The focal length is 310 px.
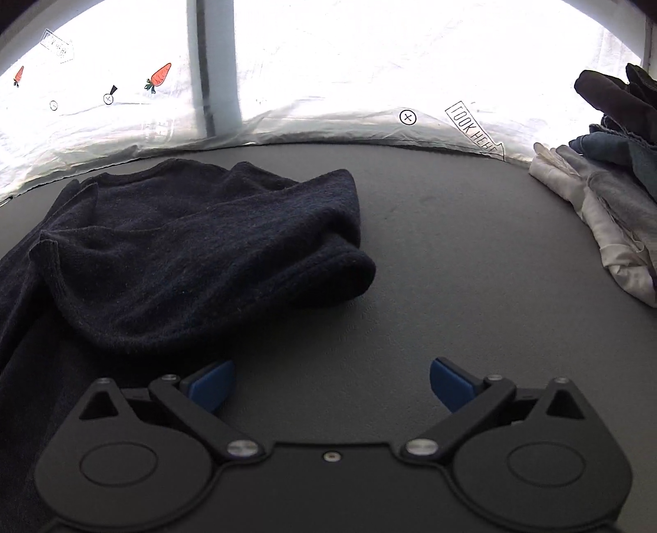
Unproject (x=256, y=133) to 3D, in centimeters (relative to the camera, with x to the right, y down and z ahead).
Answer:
(-13.1, -25.3, 45.4)

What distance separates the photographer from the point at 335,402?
0.503ft

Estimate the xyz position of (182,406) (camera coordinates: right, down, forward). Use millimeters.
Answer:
(-40, 32, 69)

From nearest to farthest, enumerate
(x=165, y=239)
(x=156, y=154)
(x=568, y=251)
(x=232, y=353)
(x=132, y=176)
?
(x=232, y=353)
(x=165, y=239)
(x=568, y=251)
(x=132, y=176)
(x=156, y=154)

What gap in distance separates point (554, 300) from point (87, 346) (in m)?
0.349

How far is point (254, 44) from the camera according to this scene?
0.347 metres

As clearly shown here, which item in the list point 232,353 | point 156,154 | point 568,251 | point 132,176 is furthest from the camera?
point 156,154

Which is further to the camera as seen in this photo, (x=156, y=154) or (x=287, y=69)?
(x=156, y=154)

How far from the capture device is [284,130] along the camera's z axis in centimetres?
45.5

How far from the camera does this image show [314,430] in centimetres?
14.1

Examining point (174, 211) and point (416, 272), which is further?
point (174, 211)

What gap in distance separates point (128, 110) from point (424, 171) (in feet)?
1.793

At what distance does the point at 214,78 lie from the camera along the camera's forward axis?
1.253ft

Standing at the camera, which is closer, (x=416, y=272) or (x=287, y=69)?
(x=416, y=272)

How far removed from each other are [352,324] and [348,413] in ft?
0.198

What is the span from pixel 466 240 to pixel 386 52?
1.105 ft

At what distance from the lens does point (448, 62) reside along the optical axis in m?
0.372

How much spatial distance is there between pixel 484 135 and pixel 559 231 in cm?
25.7

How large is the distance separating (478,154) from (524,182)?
10.7 cm

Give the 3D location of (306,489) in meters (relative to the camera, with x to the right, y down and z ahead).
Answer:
(-0.005, 0.036, 0.045)

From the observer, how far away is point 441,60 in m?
0.371

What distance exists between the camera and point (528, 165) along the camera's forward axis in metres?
0.449

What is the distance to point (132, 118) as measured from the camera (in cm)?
42.6
